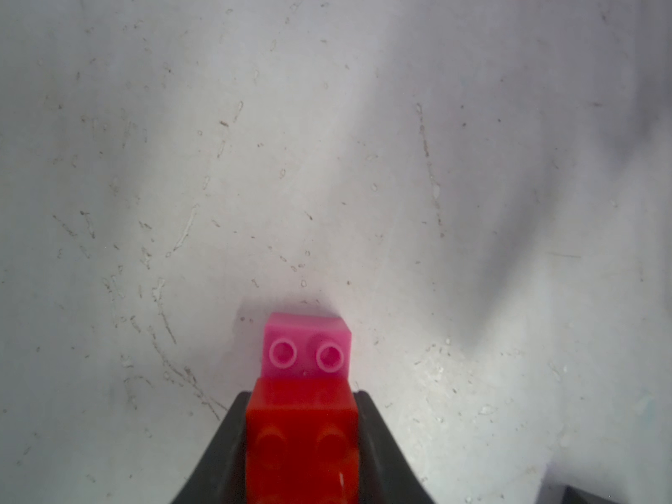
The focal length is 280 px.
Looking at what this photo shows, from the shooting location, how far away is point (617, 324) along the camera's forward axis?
13.6cm

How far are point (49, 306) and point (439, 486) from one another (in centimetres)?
18.0

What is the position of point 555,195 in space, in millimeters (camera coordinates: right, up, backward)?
(93, 23, -132)

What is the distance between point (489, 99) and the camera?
12.9 centimetres

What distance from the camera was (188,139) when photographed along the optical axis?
0.371 ft

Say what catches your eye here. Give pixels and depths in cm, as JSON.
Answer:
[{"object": "pink brick", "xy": [306, 345], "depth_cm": 9.7}]

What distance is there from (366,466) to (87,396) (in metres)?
0.118

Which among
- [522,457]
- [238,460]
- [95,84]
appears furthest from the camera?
[522,457]

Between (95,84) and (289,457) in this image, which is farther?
(95,84)

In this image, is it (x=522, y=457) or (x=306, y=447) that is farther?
(x=522, y=457)

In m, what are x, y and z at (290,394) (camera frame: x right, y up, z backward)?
(-0.014, -0.040, -0.085)

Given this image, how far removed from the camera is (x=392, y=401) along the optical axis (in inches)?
4.92

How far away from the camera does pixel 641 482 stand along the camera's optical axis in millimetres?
138

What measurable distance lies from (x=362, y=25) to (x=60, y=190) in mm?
144

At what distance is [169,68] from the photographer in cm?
11.2

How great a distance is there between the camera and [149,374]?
0.112 meters

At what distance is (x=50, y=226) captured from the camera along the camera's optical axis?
0.106 m
